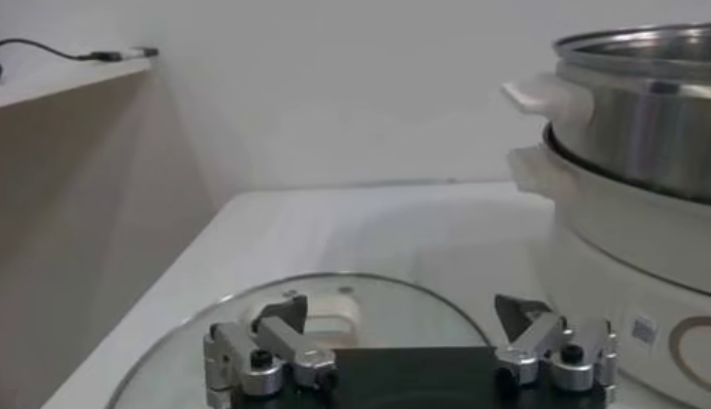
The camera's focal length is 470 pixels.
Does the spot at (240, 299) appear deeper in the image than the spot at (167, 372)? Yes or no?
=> Yes.
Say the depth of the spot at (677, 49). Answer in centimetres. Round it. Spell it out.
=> Forty-one centimetres.
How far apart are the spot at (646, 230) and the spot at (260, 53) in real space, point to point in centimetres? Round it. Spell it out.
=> Fifty-three centimetres.
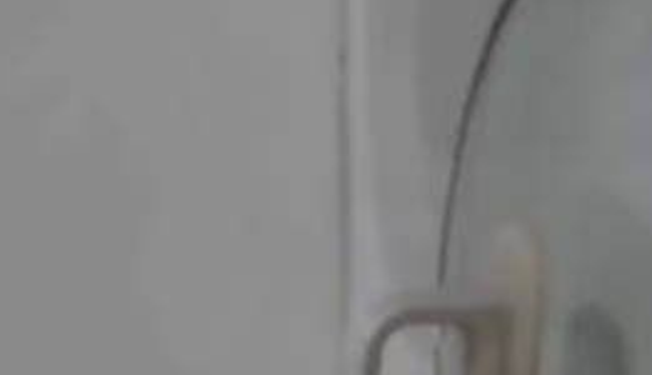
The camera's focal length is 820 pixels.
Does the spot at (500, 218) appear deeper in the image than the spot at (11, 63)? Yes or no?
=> No.
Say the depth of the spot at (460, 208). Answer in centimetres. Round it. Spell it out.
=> Thirty-four centimetres.
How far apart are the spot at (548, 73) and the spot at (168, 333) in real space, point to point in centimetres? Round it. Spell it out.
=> Forty centimetres.
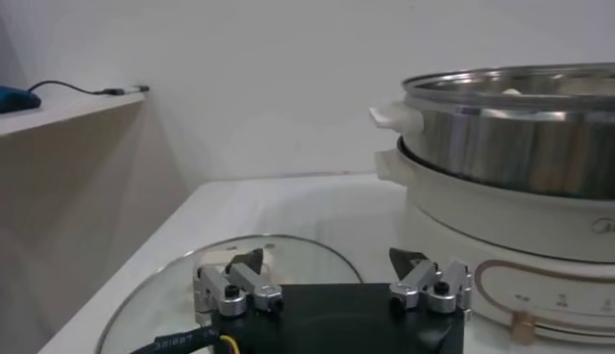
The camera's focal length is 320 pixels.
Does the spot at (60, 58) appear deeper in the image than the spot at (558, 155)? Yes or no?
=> Yes.
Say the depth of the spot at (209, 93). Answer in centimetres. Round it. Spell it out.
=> Sixty-six centimetres.
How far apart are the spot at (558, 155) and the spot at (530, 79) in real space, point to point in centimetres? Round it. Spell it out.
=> Twenty-six centimetres.
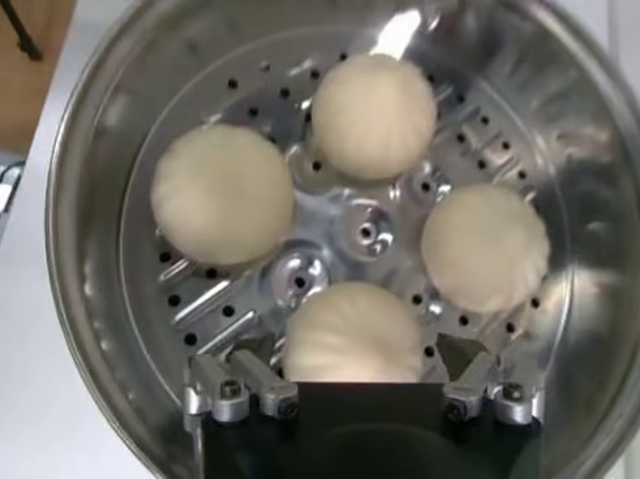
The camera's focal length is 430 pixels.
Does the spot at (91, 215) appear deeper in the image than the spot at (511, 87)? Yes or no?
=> No.
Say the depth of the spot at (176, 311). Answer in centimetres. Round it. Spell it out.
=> Twenty-four centimetres.
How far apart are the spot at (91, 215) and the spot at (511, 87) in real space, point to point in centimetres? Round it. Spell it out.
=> Twenty-five centimetres.
